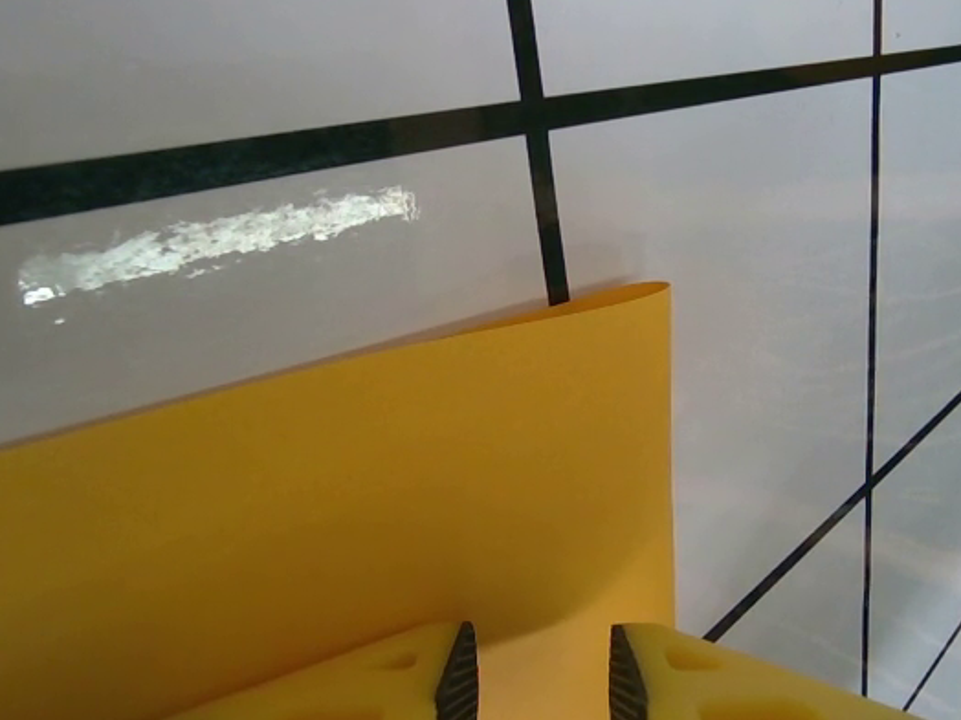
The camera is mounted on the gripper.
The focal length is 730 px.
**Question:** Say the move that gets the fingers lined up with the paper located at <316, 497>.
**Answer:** 0.024 metres to the left, then 0.028 metres up

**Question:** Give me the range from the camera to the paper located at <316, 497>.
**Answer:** 0.076 metres

